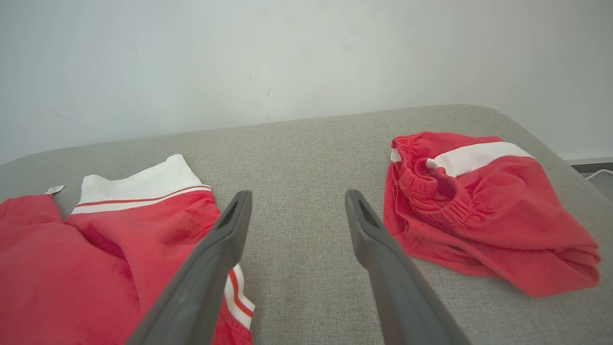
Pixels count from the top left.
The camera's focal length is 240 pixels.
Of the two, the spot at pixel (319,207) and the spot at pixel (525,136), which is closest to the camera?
the spot at pixel (319,207)

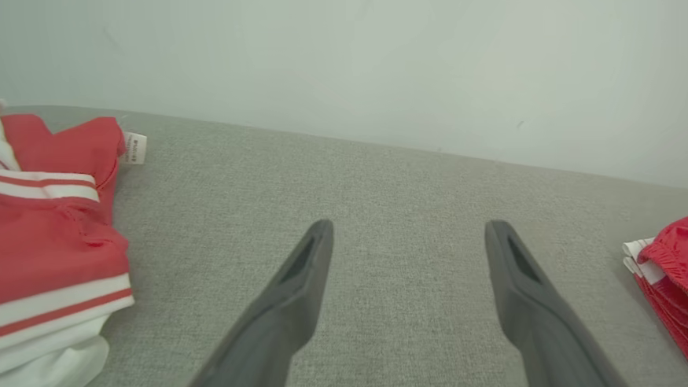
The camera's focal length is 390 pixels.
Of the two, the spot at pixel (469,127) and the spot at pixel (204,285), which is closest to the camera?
the spot at pixel (204,285)

